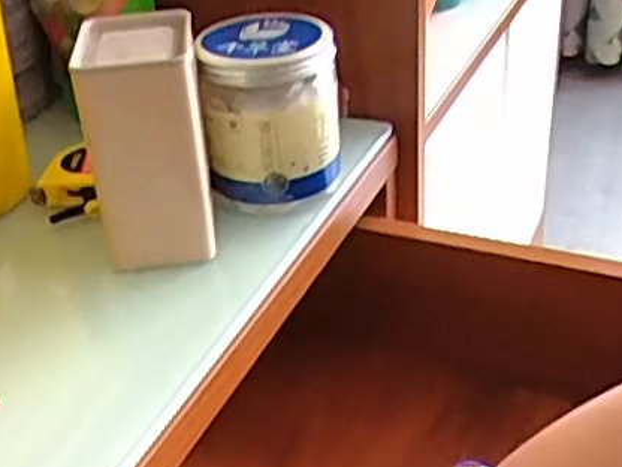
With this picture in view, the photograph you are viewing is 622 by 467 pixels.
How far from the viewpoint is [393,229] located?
0.621 metres

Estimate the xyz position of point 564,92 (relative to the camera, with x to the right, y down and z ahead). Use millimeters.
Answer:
(505, -281, 1786)

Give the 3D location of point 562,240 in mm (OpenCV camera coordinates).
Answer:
(407, 11, 1445)

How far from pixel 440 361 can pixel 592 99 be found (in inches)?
49.52

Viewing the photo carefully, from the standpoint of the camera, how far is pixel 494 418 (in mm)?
656

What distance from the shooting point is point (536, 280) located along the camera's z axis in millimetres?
590

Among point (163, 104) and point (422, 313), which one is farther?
point (422, 313)

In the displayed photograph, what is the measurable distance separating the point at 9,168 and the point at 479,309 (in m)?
0.331

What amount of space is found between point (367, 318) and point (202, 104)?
227 millimetres

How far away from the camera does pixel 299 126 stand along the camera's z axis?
1.663 ft

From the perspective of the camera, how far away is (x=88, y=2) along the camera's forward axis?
62.5cm

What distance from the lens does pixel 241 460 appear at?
0.573m

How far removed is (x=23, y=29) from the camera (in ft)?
2.201

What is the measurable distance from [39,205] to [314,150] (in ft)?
0.607

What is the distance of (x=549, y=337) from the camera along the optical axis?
0.613 metres

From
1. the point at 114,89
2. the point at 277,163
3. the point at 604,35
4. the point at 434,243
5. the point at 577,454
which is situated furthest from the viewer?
the point at 604,35

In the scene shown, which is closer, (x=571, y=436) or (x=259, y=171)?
(x=571, y=436)

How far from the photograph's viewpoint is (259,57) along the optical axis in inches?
20.01

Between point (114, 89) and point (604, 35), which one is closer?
point (114, 89)

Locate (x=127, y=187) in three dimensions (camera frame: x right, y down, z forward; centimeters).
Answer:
(-9.9, -2.5, 47.3)

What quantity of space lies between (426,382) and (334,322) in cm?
8.3

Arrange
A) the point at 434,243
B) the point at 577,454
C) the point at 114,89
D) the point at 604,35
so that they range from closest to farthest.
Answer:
1. the point at 577,454
2. the point at 114,89
3. the point at 434,243
4. the point at 604,35

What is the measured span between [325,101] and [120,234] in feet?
0.471
